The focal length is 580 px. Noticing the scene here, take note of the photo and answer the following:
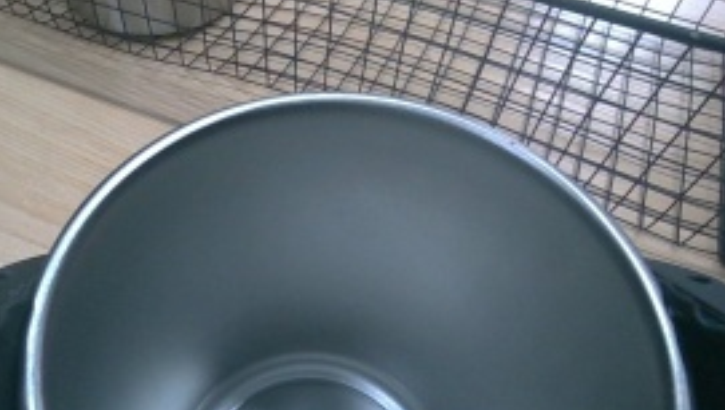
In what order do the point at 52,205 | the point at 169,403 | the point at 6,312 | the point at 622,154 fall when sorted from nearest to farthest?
1. the point at 6,312
2. the point at 169,403
3. the point at 52,205
4. the point at 622,154

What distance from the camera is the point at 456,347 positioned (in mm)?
105

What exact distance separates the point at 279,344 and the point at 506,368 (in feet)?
0.143

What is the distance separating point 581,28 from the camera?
0.311 meters

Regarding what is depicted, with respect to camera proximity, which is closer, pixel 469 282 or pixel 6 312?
pixel 6 312

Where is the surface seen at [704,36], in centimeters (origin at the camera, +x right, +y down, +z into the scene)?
(8.9, -4.4, 16.9)

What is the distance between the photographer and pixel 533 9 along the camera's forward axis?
0.317 metres

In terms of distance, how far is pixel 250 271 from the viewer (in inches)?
3.98

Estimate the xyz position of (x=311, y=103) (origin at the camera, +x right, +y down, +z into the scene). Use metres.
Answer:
(-0.008, -0.016, 0.091)

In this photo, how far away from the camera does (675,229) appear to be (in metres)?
0.232

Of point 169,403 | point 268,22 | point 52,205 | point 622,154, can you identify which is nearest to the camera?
point 169,403

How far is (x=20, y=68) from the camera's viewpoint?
0.249 metres

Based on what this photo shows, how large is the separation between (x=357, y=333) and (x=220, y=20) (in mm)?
218

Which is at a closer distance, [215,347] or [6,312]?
[6,312]

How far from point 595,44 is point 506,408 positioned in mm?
250

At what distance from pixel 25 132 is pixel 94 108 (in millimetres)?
30

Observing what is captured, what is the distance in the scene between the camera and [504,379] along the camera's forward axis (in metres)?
0.099

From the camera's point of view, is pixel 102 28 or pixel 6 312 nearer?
pixel 6 312

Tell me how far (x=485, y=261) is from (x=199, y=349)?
5.2 centimetres

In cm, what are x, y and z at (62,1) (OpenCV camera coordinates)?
(-15.1, -10.3, 28.3)

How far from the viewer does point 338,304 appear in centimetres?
11.1

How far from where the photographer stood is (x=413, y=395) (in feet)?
0.373

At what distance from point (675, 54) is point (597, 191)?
0.354ft
